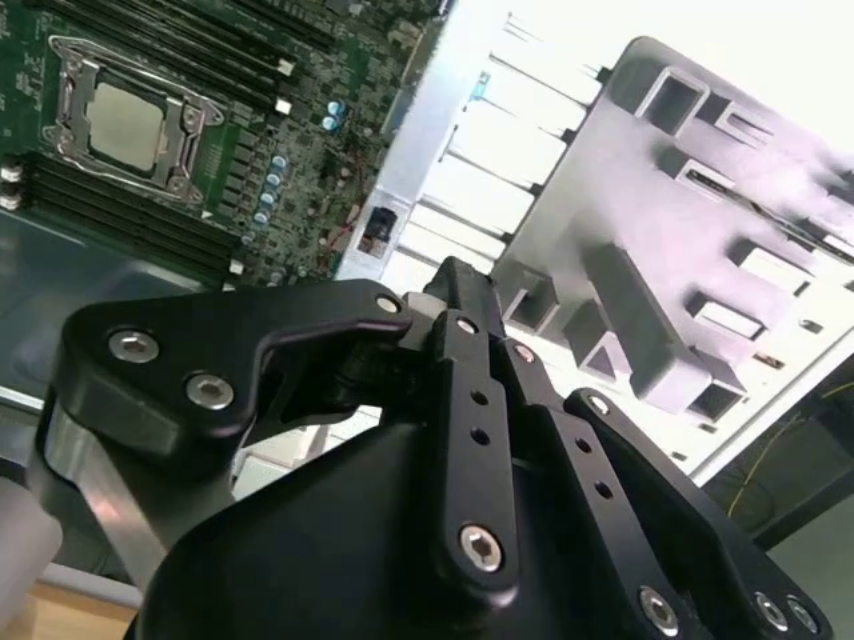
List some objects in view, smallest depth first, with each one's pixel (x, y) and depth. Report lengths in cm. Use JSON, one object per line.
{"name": "grey plastic bracket", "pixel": [666, 374], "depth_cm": 25.4}
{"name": "grey plastic bracket", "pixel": [726, 115], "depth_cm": 29.8}
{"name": "grey plastic bracket", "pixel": [669, 98], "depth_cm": 29.9}
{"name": "black memory slot", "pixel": [207, 51], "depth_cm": 30.1}
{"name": "grey plastic bracket", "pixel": [674, 162], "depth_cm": 32.4}
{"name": "green motherboard", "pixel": [214, 143], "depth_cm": 33.0}
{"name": "black memory slot", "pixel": [59, 176], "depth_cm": 34.2}
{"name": "grey plastic bracket", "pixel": [597, 350], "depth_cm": 37.1}
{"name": "grey plastic bracket", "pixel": [527, 298], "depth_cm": 38.1}
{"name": "grey plastic bracket", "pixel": [733, 323], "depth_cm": 38.7}
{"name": "grey plastic bracket", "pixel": [725, 390], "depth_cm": 39.9}

